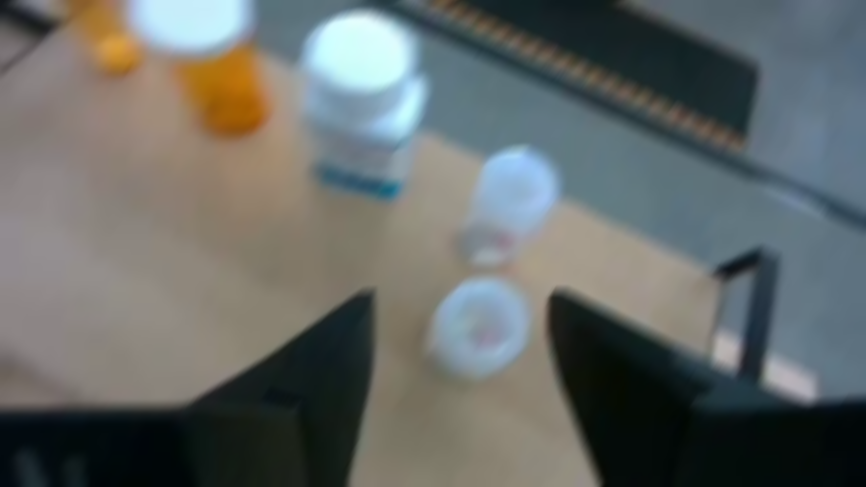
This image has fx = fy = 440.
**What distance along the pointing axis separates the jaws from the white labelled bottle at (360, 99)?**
77 millimetres from the fingertips.

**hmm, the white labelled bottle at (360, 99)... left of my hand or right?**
Pretty sure it's left.

